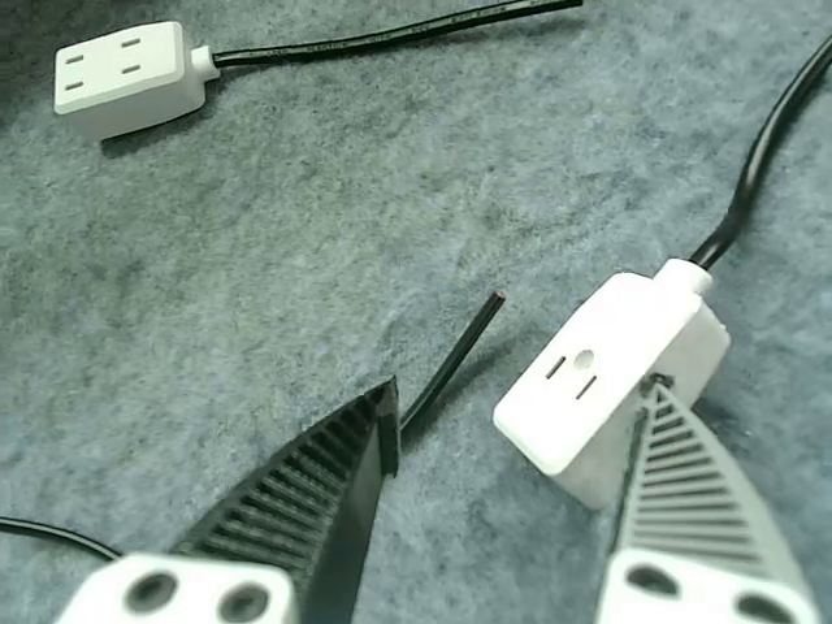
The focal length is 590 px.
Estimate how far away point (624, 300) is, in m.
0.131
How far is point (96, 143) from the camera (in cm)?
22.6
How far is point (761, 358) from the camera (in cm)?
14.1
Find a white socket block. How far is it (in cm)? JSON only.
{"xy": [134, 78], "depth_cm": 20.1}
